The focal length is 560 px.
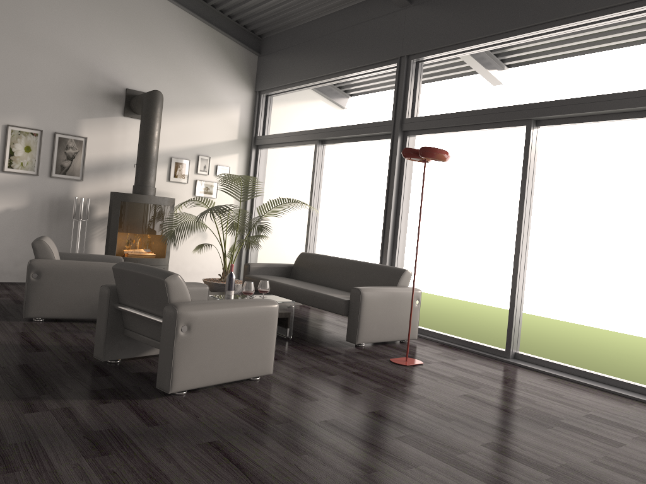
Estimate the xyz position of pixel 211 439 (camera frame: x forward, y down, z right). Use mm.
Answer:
(2706, 1062, -539)

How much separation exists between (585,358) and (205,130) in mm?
5887

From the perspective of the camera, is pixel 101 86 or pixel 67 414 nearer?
pixel 67 414

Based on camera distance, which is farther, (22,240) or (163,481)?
(22,240)

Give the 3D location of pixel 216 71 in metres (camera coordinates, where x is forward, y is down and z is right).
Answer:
(8.46, -2.26, -1.61)

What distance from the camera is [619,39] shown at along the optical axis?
20.5 ft

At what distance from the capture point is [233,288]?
5327 mm

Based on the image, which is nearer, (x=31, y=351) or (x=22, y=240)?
(x=31, y=351)

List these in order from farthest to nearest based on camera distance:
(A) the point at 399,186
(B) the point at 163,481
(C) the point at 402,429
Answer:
(A) the point at 399,186 > (C) the point at 402,429 > (B) the point at 163,481

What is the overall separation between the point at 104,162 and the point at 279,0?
3.23 meters

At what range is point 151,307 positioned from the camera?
3512mm

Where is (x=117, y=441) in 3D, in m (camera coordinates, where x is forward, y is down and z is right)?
(2.58, 1.02, -0.95)

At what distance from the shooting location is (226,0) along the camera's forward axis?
26.4ft

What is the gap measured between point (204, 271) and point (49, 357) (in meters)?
4.68

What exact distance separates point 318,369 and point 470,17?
3.80 meters

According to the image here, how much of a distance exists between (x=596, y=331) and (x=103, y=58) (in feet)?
24.6

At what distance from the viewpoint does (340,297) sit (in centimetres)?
525

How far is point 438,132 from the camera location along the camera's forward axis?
5.97m

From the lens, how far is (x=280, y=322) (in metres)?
5.22

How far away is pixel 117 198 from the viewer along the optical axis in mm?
7044

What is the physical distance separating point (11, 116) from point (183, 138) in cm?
224

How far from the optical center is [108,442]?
2567 millimetres

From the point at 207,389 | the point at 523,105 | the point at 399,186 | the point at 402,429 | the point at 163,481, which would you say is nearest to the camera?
the point at 163,481
